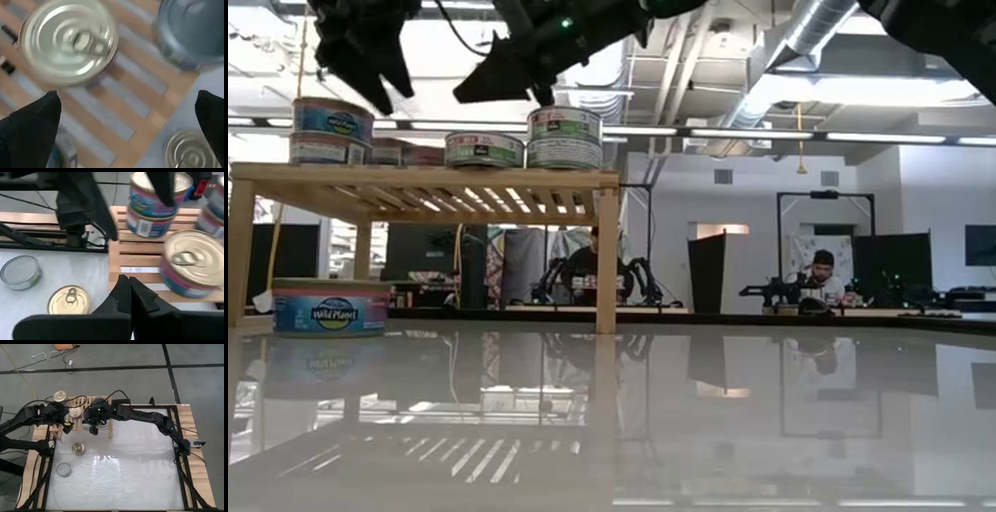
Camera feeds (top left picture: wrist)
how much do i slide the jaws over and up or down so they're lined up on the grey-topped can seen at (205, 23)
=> right: 7.0cm, then up: 3.5cm
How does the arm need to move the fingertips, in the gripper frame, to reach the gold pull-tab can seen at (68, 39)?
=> left: 4.6cm, then up: 2.0cm, then forward: 7.1cm
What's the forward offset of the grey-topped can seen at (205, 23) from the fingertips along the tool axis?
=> 6.9cm
